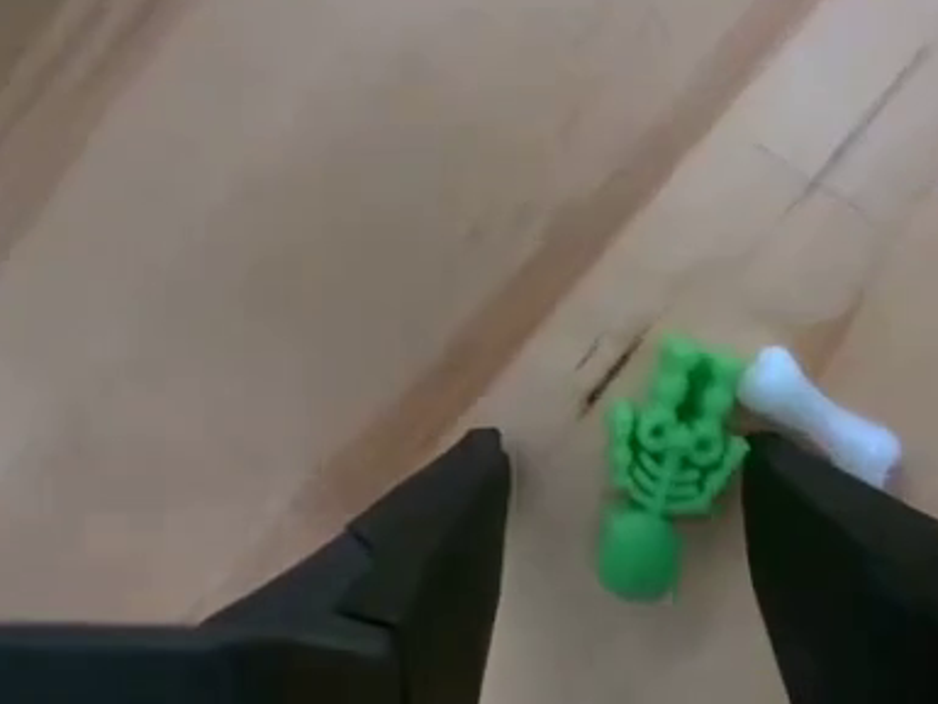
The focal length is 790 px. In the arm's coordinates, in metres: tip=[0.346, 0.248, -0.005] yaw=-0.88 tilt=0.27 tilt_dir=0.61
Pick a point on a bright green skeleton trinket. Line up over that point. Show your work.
Bright green skeleton trinket: pixel (663, 471)
Spot straight below the gripper: (633, 472)
Offset right in the image ~ 0.003 m
Offset up in the image ~ 0.002 m
Image right, in the arm's axes = (cos(yaw), sin(yaw)) = (cos(-0.88), sin(-0.88)) = (0.637, -0.771)
Image up, in the arm's axes = (-sin(yaw), cos(yaw)) = (0.771, 0.637)
Move = offset right * image right + offset up * image up = 0.003 * (0.637, -0.771) + 0.002 * (0.771, 0.637) = (0.003, -0.001) m
New position = tip + move = (0.346, 0.248) + (0.003, -0.001) = (0.349, 0.247) m
Length of the move = sqrt(0.003**2 + (-0.001)**2) = 0.003 m
Lined up before the move (within 0.02 m)? 0.003 < 0.02, so yes
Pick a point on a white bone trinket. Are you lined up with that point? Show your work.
White bone trinket: pixel (824, 415)
Spot straight below the gripper: (633, 472)
Offset right in the image ~ 0.026 m
Offset up in the image ~ 0.007 m
Image right, in the arm's axes = (cos(yaw), sin(yaw)) = (cos(-0.88), sin(-0.88)) = (0.637, -0.771)
Image up, in the arm's axes = (-sin(yaw), cos(yaw)) = (0.771, 0.637)
Move = offset right * image right + offset up * image up = 0.026 * (0.637, -0.771) + 0.007 * (0.771, 0.637) = (0.022, -0.016) m
New position = tip + move = (0.346, 0.248) + (0.022, -0.016) = (0.368, 0.232) m
Length of the move = sqrt(0.022**2 + (-0.016)**2) = 0.027 m
Lined up (within 0.02 m)? 0.027 >= 0.02, so no
